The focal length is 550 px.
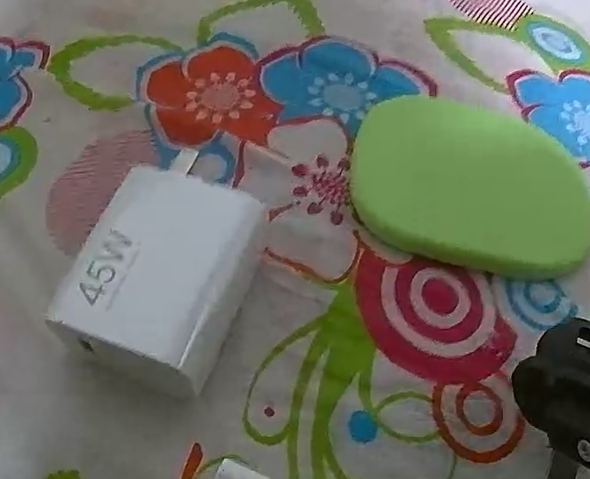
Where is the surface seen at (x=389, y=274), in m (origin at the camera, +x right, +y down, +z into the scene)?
(0.030, 0.011, 0.172)

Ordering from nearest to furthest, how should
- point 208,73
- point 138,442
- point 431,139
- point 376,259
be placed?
1. point 138,442
2. point 376,259
3. point 431,139
4. point 208,73

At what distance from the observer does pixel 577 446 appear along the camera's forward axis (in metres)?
0.10

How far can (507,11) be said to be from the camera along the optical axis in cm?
26.8

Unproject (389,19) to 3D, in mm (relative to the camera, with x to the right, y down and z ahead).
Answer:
(47, -110, 252)

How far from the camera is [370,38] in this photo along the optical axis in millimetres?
242

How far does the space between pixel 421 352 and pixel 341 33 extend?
0.516ft

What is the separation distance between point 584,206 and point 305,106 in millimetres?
113

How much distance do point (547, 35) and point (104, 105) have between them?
224 millimetres

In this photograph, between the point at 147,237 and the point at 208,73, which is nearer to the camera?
the point at 147,237

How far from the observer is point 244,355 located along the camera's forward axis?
15.5 centimetres

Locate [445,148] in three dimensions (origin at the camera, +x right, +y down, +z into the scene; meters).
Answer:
(0.055, -0.035, 0.194)

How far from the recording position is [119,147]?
0.20 meters

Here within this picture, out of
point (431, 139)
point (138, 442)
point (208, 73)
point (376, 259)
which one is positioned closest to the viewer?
point (138, 442)

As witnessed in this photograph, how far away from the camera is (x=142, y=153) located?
19.9cm

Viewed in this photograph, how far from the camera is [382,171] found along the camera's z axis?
187 mm

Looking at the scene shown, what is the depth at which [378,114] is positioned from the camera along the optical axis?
203 millimetres

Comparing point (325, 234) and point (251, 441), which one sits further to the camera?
point (325, 234)

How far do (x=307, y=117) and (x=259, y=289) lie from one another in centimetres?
7.8

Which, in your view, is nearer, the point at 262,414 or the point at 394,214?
the point at 262,414

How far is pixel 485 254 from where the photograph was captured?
170 millimetres

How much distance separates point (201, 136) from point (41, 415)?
0.379 ft

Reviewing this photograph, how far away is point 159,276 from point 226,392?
0.04 metres
